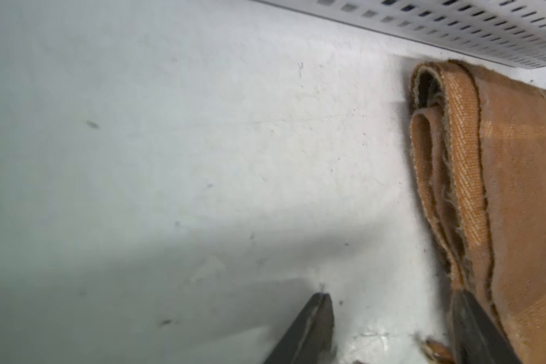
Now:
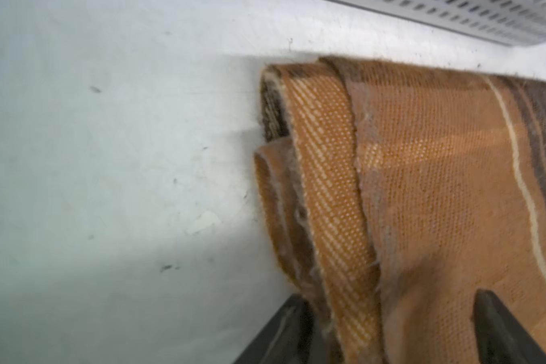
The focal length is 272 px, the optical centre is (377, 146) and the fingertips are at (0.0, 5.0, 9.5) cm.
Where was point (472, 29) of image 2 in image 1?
[479, 52]
